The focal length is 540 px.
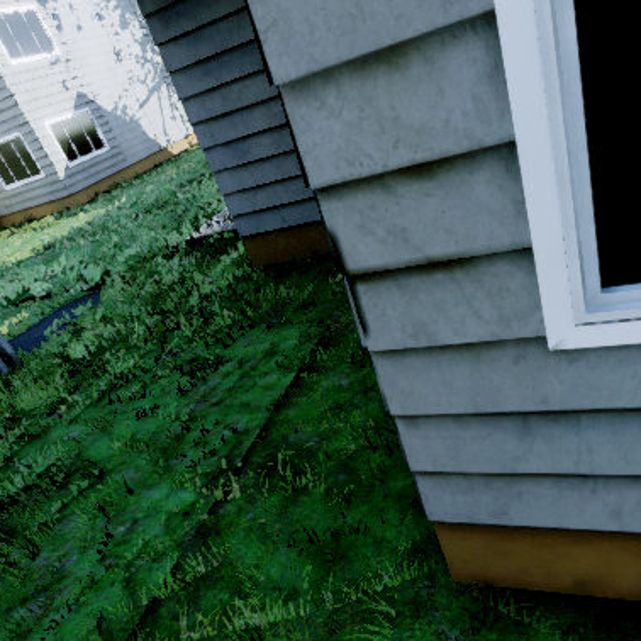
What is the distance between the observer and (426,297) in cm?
145

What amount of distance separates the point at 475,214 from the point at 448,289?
22 centimetres

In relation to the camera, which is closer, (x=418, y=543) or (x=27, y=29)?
(x=418, y=543)

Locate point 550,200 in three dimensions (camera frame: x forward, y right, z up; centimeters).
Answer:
(120, 51, 26)

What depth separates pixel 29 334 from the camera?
799 cm

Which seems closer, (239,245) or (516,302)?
(516,302)

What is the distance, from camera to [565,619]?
6.18 ft

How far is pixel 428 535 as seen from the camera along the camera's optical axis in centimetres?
242

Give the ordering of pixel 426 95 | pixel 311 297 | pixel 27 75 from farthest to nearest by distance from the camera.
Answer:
pixel 27 75
pixel 311 297
pixel 426 95

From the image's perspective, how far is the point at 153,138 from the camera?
2121 cm

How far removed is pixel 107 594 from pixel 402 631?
5.27 feet

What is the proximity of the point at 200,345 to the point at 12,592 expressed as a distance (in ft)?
8.46

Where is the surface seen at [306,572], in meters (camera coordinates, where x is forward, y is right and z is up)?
(2.43, -0.06, -1.16)

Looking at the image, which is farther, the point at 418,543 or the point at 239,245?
the point at 239,245

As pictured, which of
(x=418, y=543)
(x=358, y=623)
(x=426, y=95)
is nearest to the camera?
(x=426, y=95)

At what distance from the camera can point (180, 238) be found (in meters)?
8.58

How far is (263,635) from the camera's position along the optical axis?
2265mm

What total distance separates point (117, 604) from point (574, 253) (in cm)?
268

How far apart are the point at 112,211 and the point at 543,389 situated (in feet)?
47.6

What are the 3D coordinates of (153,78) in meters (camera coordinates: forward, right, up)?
(21.61, -6.31, 9.17)

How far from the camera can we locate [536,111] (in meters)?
1.12

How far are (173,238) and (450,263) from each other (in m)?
7.97

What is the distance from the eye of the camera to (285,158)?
18.3ft
